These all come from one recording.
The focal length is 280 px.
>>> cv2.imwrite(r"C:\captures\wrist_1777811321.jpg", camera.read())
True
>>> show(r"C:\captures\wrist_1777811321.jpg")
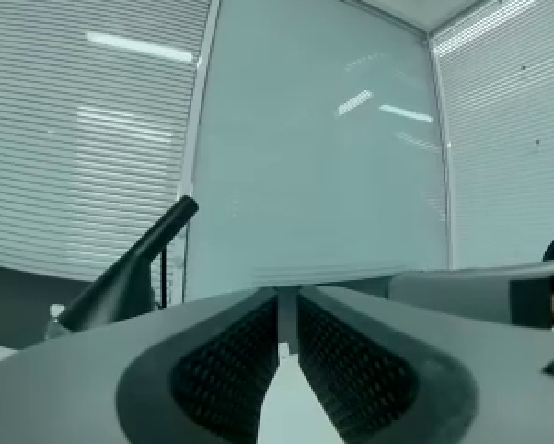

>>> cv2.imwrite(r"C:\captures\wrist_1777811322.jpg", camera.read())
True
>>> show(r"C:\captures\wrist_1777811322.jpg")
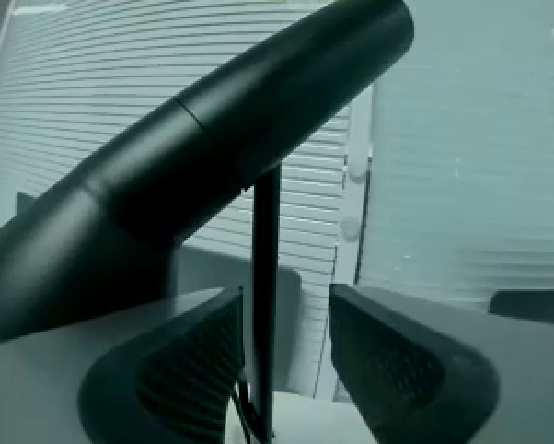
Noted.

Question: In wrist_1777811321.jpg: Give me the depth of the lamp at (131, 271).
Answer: 0.442 meters

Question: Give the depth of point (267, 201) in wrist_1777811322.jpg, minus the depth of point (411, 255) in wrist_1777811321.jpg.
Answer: -1.134 meters

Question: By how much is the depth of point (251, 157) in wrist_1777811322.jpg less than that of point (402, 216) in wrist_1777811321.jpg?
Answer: 1.119 meters

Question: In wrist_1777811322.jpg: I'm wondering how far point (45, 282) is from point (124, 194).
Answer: 0.041 meters

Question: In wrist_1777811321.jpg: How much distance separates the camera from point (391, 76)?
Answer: 1.185 meters

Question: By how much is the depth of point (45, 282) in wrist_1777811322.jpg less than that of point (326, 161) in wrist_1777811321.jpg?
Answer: 0.978 meters

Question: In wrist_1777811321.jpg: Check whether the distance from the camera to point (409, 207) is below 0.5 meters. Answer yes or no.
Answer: no

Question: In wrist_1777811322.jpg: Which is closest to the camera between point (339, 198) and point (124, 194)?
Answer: point (124, 194)

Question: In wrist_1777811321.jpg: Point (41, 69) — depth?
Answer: 0.655 meters

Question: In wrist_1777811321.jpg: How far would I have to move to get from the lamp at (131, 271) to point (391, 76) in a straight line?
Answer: 1.359 meters

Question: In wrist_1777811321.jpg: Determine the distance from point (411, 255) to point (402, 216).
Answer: 0.192 meters

